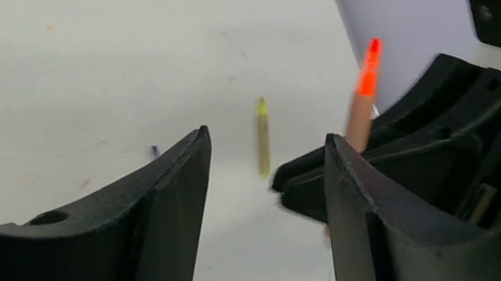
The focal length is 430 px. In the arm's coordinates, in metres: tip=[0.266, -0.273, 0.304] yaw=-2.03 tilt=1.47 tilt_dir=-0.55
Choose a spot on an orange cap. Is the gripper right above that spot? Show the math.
Orange cap: pixel (370, 67)
Spot straight below the gripper: (13, 251)
Error right in the image ≈ 0.052 m
Error up in the image ≈ 0.051 m
Image right, in the arm's axes = (cos(yaw), sin(yaw)) = (cos(-2.03), sin(-2.03)) = (-0.443, -0.896)
Image up, in the arm's axes = (-sin(yaw), cos(yaw)) = (0.896, -0.443)
Move = error right × image right + error up × image up = 0.052 × (-0.443, -0.896) + 0.051 × (0.896, -0.443) = (0.023, -0.069) m
Target = tip + move = (0.266, -0.273) + (0.023, -0.069) = (0.289, -0.342) m
Length of the move = √(0.023² + (-0.069)²) = 0.073 m
Lined up (within 0.02 m)? 0.073 ≥ 0.02, so no
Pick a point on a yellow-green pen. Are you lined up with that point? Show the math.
Yellow-green pen: pixel (262, 109)
Spot straight below the gripper: (13, 251)
Error right in the image ≈ 0.229 m
Error up in the image ≈ 0.210 m
Image right, in the arm's axes = (cos(yaw), sin(yaw)) = (cos(-2.03), sin(-2.03)) = (-0.443, -0.896)
Image up, in the arm's axes = (-sin(yaw), cos(yaw)) = (0.896, -0.443)
Move = error right × image right + error up × image up = 0.229 × (-0.443, -0.896) + 0.210 × (0.896, -0.443) = (0.087, -0.298) m
Target = tip + move = (0.266, -0.273) + (0.087, -0.298) = (0.353, -0.571) m
Length of the move = √(0.087² + (-0.298)²) = 0.310 m
Lined up (within 0.02 m)? 0.310 ≥ 0.02, so no
